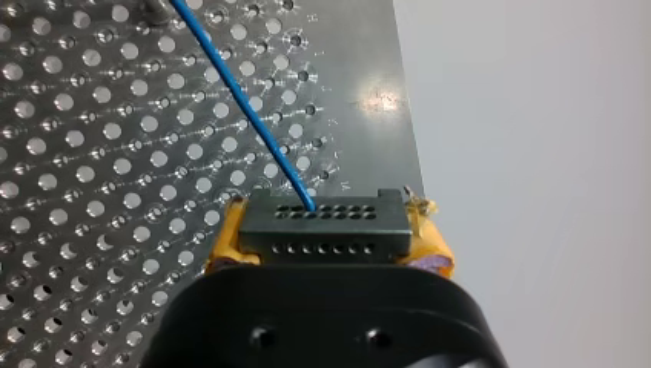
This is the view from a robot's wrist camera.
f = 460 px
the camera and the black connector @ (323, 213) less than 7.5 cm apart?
no
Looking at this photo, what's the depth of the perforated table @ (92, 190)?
25.9 cm
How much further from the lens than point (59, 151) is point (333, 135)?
3.8 cm
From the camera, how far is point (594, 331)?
38.6 cm
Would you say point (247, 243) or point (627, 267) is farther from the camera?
point (627, 267)
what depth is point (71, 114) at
25.1 cm
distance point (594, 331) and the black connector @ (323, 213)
36.4 cm
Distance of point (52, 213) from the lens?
25.7 cm
